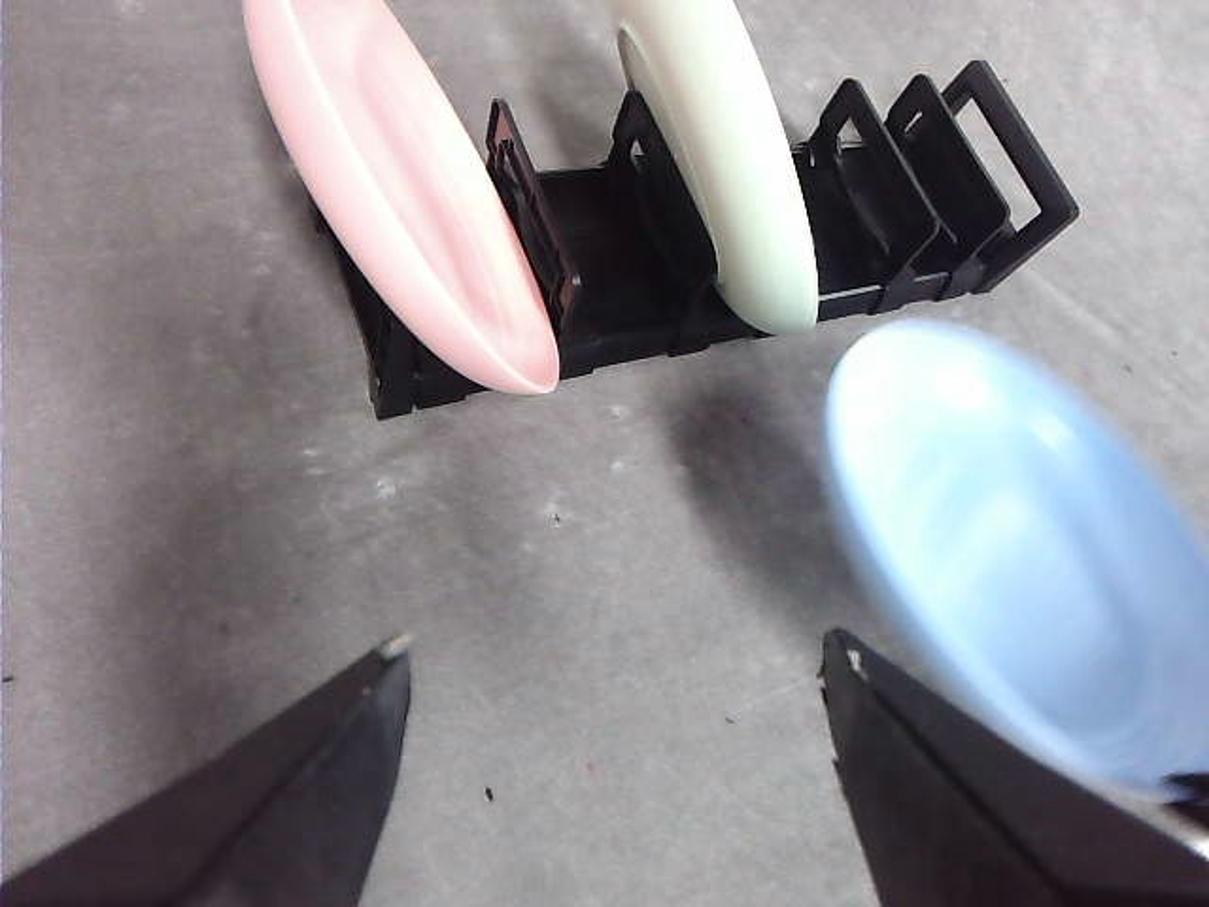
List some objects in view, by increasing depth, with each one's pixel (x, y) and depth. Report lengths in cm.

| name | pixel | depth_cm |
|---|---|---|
| pink plate | [518, 284] | 39.8 |
| black dish rack | [902, 208] | 47.7 |

